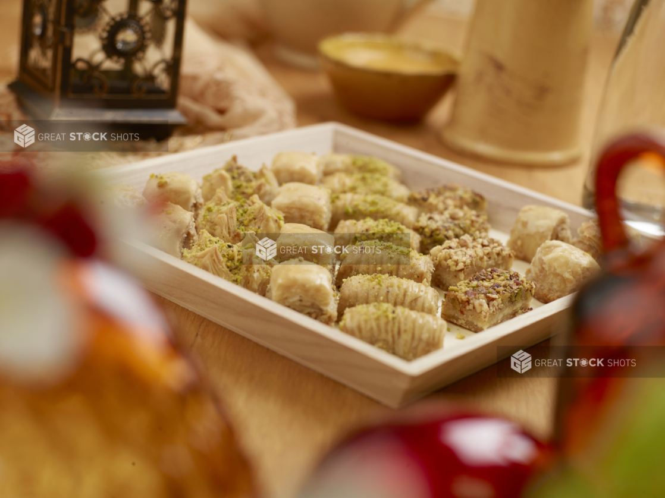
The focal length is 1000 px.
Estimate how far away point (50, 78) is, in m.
0.660
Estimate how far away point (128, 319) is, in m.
0.267
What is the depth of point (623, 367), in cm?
29.0
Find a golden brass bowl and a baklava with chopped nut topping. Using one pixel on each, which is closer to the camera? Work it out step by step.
Golden brass bowl: pixel (386, 74), depth ≈ 78.0 cm
Baklava with chopped nut topping: pixel (394, 329), depth ≈ 44.8 cm
Depths: 44.8 < 78.0
Answer: baklava with chopped nut topping
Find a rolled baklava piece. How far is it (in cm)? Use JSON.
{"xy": [388, 293], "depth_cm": 48.8}
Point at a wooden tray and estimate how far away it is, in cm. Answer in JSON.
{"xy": [311, 332], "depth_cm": 43.1}
